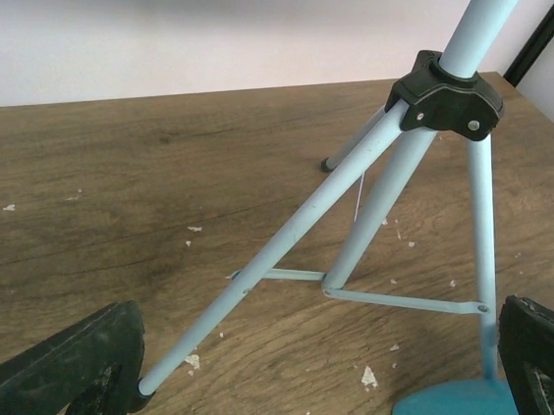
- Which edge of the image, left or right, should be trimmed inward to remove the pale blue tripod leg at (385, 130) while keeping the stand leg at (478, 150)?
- Left.
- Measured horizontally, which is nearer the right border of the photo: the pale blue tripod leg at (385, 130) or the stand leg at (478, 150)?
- The stand leg.
